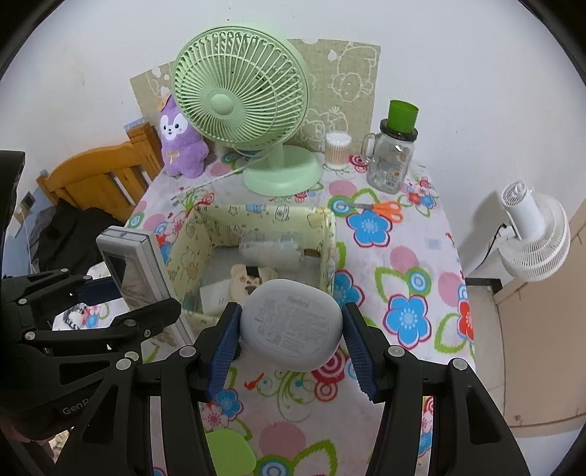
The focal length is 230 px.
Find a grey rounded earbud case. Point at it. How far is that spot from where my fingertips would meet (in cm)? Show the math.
Where the fingertips would meet: at (293, 312), depth ≈ 12.9 cm
Grey rounded earbud case: at (291, 322), depth ≈ 10.3 cm
Ahead = object depth - fingertip depth = 10.3 - 12.9 = -2.6 cm
Right of the fingertips ≈ -0.1 cm
Down from the fingertips ≈ -0.2 cm
Distance = √(ahead² + right² + down²) = √((-2.6)² + (-0.1)² + (-0.2)²) = 2.6 cm
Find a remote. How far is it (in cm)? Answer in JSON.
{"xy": [133, 271], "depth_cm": 11.4}
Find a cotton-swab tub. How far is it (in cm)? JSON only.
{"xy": [336, 150], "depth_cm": 42.9}
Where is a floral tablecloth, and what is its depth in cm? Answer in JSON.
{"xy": [399, 256], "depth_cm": 34.0}
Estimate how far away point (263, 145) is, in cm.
33.3
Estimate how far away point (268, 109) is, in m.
0.244
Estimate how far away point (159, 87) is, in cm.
37.6
